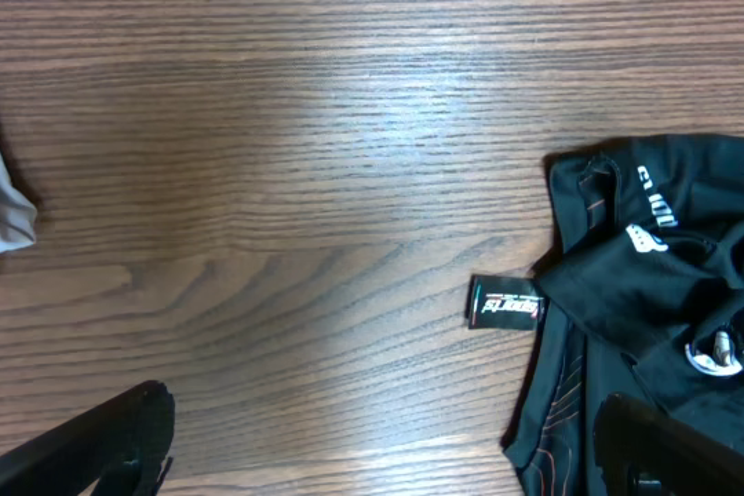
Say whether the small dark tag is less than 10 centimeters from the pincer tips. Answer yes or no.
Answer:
no
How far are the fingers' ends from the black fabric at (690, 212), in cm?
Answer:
22.3 centimeters
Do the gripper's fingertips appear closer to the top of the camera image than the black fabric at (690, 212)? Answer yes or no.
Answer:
no
